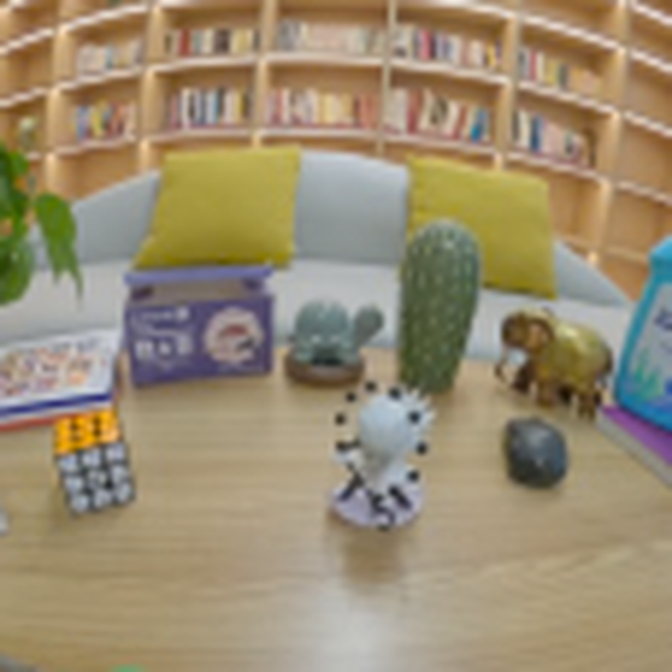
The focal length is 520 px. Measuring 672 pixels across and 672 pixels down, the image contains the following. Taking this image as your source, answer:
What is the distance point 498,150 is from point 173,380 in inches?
84.27

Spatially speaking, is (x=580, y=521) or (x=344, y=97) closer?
(x=580, y=521)

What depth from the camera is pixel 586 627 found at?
0.826 ft

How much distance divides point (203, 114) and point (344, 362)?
2.23 m

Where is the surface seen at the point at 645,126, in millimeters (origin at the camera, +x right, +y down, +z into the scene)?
(1490, -1148, 2079)

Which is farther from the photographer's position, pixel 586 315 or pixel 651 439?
pixel 586 315

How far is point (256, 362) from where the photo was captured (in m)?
0.56

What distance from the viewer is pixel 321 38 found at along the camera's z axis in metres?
2.27

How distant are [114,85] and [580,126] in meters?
2.43

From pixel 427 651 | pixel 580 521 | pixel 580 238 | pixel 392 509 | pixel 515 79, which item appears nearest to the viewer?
pixel 427 651

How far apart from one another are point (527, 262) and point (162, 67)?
1.94 m

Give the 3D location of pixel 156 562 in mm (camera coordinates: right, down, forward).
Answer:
(-119, 141, 296)

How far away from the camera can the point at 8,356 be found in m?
0.55

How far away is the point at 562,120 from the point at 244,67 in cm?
162.1

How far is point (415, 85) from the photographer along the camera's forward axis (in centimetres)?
233.2

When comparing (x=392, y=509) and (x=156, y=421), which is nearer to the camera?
(x=392, y=509)

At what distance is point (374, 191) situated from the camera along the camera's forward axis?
4.555ft

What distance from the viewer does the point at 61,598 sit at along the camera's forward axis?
25.6 centimetres

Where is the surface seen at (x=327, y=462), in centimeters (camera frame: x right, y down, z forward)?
(-0.8, 10.4, 41.6)

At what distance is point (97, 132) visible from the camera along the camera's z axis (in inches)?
92.92

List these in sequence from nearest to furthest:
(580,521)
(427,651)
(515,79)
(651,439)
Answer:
(427,651) < (580,521) < (651,439) < (515,79)

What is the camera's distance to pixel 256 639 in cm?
24.5

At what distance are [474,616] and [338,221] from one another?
4.031ft
